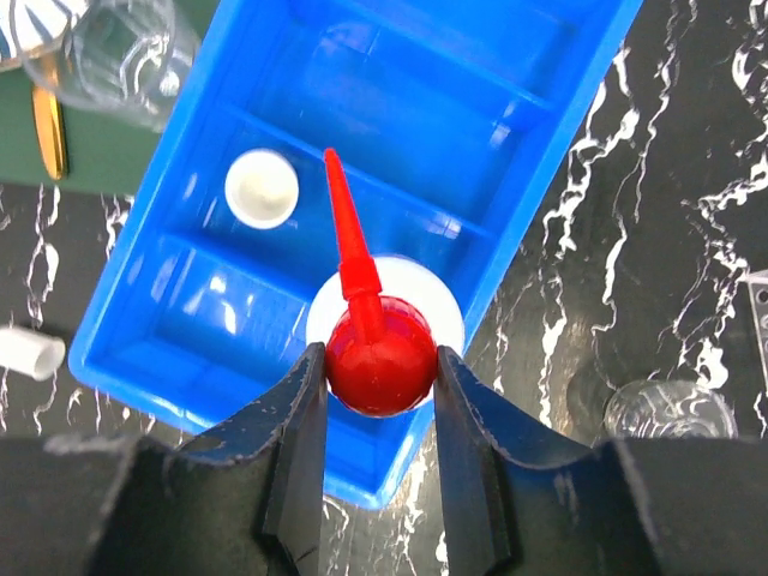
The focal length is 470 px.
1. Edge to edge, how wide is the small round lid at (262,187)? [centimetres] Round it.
About 4 cm.
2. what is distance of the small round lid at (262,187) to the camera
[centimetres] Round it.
About 29 cm from the camera.
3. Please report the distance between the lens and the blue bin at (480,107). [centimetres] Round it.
About 32 cm from the camera.
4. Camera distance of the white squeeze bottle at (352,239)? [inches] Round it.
Around 5 in.
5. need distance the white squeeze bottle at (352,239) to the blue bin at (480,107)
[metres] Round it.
They're about 0.22 m apart.
